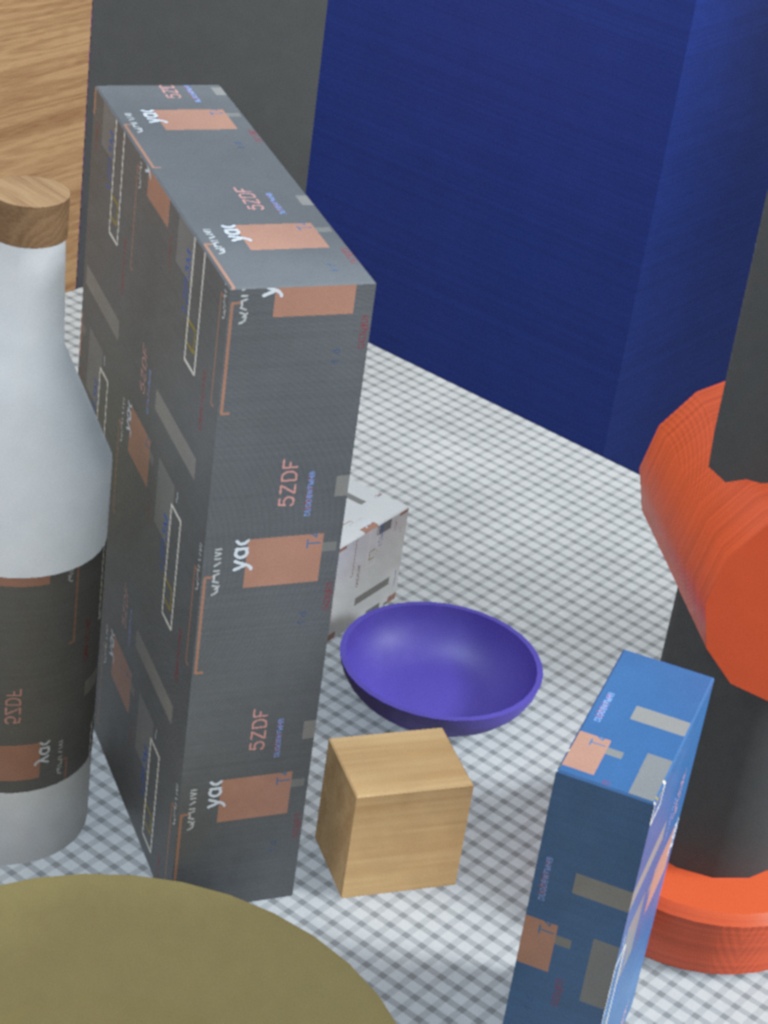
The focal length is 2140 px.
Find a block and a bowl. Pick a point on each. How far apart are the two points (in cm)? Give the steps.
Block: at (393, 812), depth ≈ 92.4 cm
Bowl: at (440, 667), depth ≈ 109.8 cm
Gap in the image plane ≈ 5.6 cm
Depth gap = 109.8 − 92.4 = 17.4 cm
Distance = √(gap in the image plane² + depth gap²) = √(5.6² + 17.4²) = 18.3 cm
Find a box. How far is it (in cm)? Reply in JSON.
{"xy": [607, 846], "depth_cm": 76.4}
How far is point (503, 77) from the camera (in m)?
2.185
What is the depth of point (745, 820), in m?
0.917
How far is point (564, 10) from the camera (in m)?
2.110
